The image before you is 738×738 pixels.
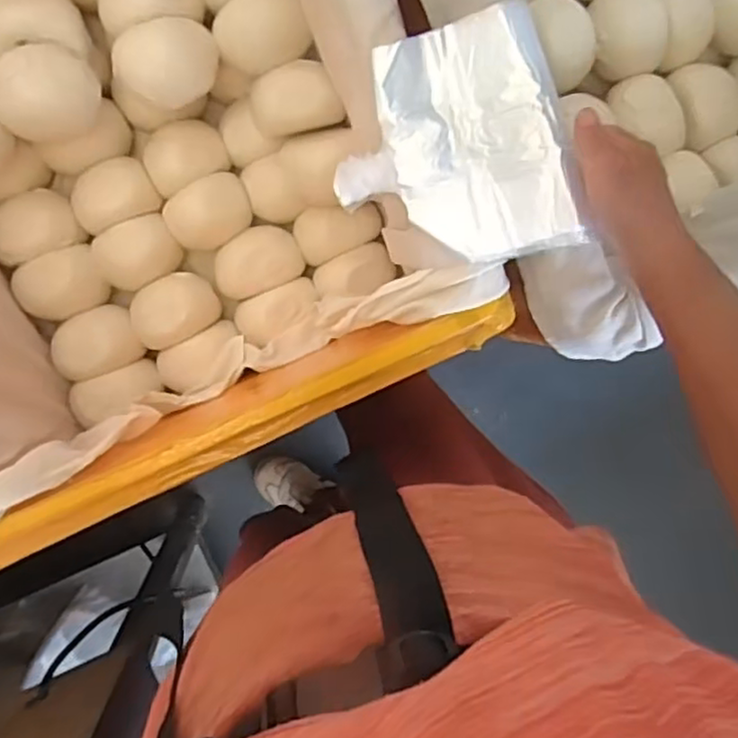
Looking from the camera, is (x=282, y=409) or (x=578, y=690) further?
(x=282, y=409)

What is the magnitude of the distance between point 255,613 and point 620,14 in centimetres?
60.0

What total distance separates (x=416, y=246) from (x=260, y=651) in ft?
1.01

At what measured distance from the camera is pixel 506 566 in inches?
14.62

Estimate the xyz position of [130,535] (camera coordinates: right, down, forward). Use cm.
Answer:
(-36.6, 25.4, 110.5)

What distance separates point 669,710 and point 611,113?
0.55m

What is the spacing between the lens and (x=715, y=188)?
0.61m

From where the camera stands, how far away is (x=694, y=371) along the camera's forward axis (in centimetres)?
37.9

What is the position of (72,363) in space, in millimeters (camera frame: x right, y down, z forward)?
(-279, -7, 665)

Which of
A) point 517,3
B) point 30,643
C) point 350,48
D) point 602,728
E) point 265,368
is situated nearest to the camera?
point 602,728

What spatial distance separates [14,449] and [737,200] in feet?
2.07

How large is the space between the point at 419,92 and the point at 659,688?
1.307 feet

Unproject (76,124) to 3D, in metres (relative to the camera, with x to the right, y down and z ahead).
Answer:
(-0.257, -0.216, 0.605)

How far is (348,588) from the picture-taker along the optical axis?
1.137 ft

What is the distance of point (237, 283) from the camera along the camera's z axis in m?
0.68

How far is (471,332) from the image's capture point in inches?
20.66

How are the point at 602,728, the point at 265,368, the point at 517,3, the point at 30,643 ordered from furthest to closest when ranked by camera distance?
the point at 30,643, the point at 265,368, the point at 517,3, the point at 602,728

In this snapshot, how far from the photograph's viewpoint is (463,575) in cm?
35.5

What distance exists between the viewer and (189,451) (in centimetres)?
50.7

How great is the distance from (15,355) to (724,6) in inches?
30.18

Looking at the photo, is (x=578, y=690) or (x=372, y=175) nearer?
(x=578, y=690)

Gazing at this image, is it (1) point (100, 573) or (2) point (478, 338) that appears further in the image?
(1) point (100, 573)

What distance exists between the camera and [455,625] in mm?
325
